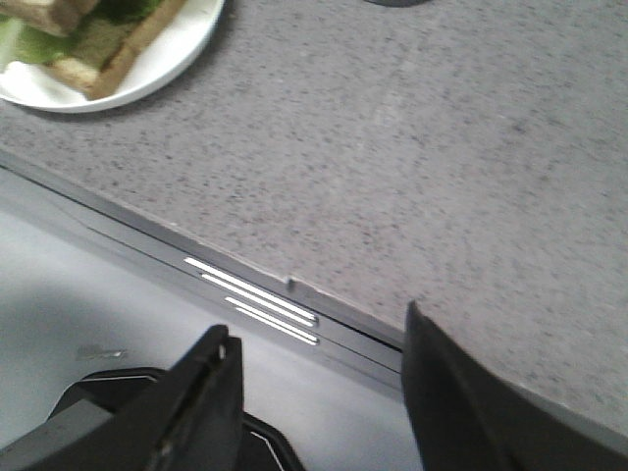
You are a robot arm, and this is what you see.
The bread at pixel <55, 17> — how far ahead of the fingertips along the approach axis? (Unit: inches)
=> Approximately 6.8 inches
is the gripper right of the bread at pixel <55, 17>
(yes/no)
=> Yes
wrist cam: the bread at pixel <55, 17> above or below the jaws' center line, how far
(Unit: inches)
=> Up 3.3 inches
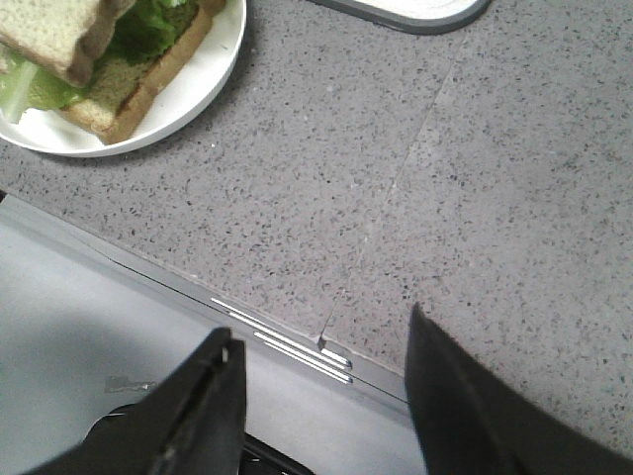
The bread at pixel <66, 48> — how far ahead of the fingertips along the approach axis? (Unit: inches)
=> Approximately 6.0 inches
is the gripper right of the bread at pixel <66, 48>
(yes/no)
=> Yes
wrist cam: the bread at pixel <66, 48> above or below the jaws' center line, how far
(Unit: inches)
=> Up 2.7 inches
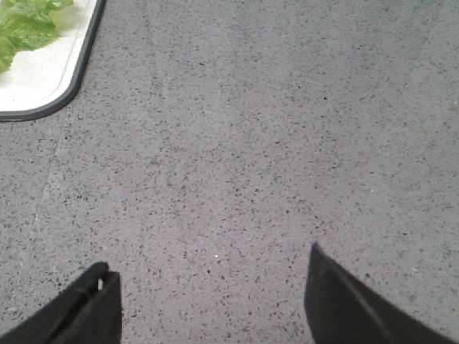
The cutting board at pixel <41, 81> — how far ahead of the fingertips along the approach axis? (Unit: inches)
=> Approximately 11.2 inches
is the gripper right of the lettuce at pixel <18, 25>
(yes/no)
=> Yes
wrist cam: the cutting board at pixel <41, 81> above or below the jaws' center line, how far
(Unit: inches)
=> Up 1.1 inches
